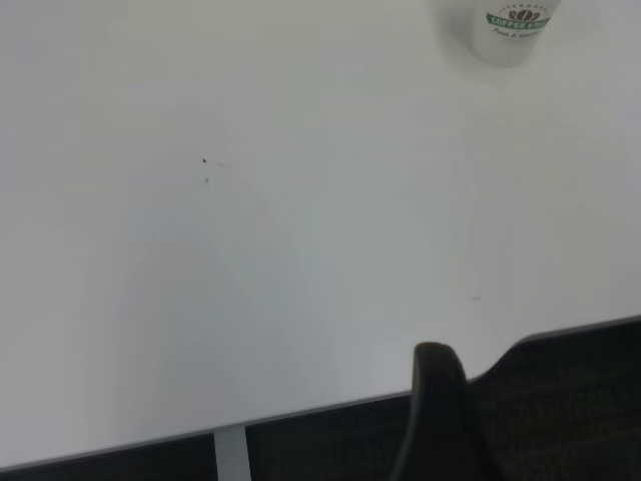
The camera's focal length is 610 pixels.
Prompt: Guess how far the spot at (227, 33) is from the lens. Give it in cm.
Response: 62 cm.

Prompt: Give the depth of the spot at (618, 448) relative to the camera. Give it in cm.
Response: 133 cm.

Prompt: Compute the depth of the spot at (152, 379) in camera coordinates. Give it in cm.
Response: 47 cm.

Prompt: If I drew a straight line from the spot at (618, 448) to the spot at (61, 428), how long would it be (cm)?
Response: 124 cm.

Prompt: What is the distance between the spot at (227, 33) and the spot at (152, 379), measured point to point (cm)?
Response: 35 cm.

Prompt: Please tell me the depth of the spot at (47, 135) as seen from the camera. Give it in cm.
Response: 57 cm.

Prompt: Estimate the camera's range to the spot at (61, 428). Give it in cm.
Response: 46 cm.

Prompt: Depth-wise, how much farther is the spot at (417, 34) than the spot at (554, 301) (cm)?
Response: 12 cm.

